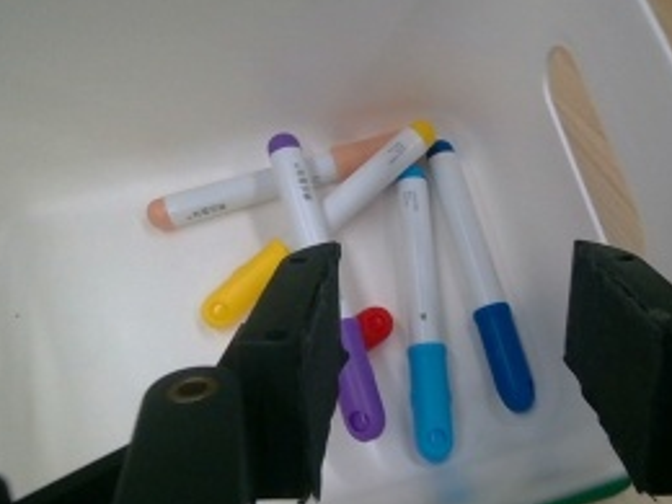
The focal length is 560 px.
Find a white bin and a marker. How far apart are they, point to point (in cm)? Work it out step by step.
White bin: at (91, 68), depth ≈ 21.3 cm
Marker: at (494, 316), depth ≈ 24.4 cm
Gap in the image plane ≈ 18.7 cm
Depth gap = 24.4 - 21.3 = 3.1 cm
Straight-line distance = sqrt(gap in the image plane^2 + depth gap^2) = sqrt(18.7^2 + 3.1^2) = 19.0 cm
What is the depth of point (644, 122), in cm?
15.4
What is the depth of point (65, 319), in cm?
24.4
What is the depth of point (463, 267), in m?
0.258
